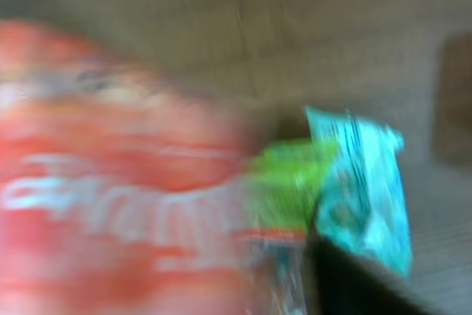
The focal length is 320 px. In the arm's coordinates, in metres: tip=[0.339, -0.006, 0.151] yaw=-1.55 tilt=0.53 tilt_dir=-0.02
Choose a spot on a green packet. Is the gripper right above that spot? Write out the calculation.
Green packet: pixel (290, 169)
Spot straight below the gripper: (196, 199)
Gap right in the picture ≈ 0.069 m
Gap up in the picture ≈ 0.024 m
Picture right, in the arm's axes = (cos(yaw), sin(yaw)) = (cos(-1.55), sin(-1.55)) = (0.021, -1.000)
Picture up, in the arm's axes = (-sin(yaw), cos(yaw)) = (1.000, 0.021)
Move = gap right × picture right + gap up × picture up = 0.069 × (0.021, -1.000) + 0.024 × (1.000, 0.021) = (0.025, -0.068) m
Target = tip + move = (0.339, -0.006) + (0.025, -0.068) = (0.364, -0.074) m
Distance to move = √(0.025² + (-0.068)²) = 0.072 m
Lined up (within 0.02 m)? 0.072 ≥ 0.02, so no
